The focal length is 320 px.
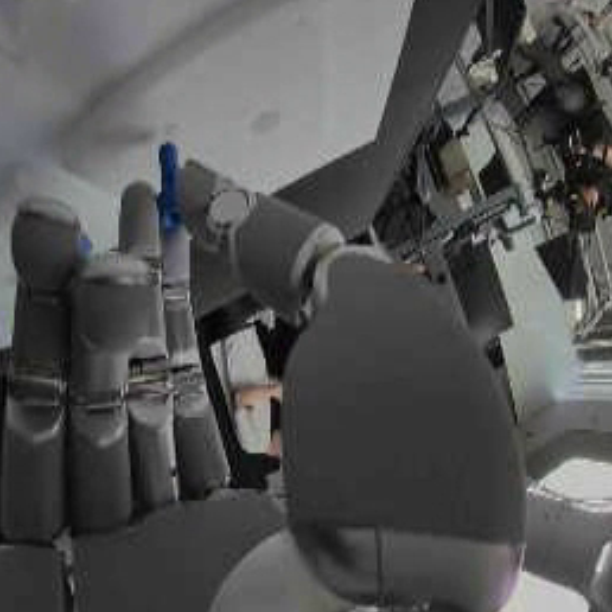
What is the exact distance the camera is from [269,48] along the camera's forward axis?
111 millimetres

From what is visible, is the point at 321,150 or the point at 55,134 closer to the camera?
the point at 55,134

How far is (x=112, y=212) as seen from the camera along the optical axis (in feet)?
0.498

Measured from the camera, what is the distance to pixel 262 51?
0.364 feet

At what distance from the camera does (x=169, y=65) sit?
0.302ft

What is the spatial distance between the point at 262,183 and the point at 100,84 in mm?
151

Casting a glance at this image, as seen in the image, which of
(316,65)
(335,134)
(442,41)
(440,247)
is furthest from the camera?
(440,247)

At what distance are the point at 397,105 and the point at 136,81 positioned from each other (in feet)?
0.642

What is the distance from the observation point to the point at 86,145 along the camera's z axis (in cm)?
10.1

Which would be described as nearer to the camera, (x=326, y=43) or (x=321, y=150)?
(x=326, y=43)

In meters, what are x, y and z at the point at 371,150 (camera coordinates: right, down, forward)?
(0.064, -0.114, 0.284)

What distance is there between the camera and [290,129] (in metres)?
0.178

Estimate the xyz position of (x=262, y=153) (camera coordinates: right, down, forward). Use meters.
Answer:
(-0.025, -0.075, 0.186)

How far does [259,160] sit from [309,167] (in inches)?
2.50

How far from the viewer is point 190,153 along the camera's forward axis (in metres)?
0.146

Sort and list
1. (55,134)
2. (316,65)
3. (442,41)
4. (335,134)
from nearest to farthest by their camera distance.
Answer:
1. (55,134)
2. (316,65)
3. (442,41)
4. (335,134)

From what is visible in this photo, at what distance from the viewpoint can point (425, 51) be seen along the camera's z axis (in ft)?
0.568

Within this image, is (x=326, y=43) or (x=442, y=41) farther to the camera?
(x=442, y=41)

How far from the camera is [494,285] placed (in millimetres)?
1237

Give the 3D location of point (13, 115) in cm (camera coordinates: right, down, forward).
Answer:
(-9.3, -5.3, 6.7)

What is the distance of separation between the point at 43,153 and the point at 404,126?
0.271m

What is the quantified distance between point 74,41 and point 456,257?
1445 millimetres

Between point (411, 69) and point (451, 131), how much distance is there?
4.137 feet
